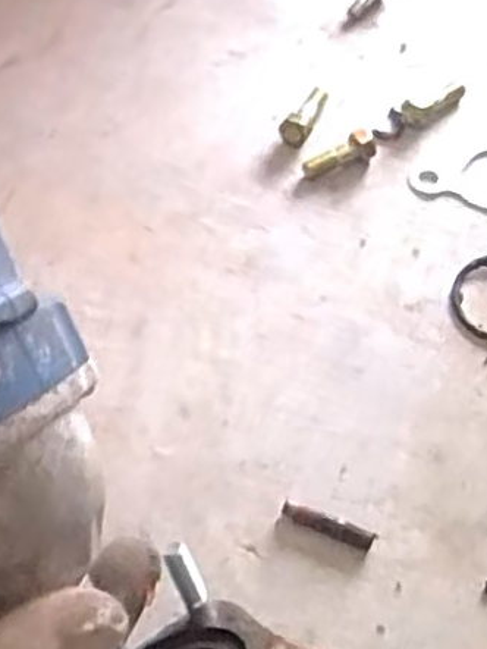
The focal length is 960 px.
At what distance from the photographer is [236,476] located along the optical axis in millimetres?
482

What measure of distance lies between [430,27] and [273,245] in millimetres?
236

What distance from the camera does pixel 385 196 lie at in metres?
0.588

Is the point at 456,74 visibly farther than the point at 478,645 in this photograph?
Yes

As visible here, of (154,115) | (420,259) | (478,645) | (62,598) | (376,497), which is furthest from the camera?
(154,115)

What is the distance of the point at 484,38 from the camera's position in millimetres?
671

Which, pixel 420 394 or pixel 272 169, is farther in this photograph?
pixel 272 169

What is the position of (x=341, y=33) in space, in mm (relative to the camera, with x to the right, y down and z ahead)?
(69, -204, 673)

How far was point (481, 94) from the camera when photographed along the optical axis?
0.632 metres

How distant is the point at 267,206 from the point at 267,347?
0.102m

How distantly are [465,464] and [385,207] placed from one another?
0.177 meters

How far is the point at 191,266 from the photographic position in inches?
21.99

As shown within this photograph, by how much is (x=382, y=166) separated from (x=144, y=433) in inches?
9.25

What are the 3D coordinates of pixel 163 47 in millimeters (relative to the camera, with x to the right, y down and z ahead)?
(-54, -191, 671)

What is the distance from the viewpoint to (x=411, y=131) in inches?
24.23

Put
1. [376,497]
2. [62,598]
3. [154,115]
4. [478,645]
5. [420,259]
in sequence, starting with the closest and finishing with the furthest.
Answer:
[62,598], [478,645], [376,497], [420,259], [154,115]

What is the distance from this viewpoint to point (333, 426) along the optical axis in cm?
49.4

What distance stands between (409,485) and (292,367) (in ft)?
0.297

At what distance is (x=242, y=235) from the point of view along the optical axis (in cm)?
57.1

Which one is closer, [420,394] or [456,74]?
[420,394]

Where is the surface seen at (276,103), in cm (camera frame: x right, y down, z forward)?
(2.2, -14.4, 62.8)

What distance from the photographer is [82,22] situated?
2.266 feet

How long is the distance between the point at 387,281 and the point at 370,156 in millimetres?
92
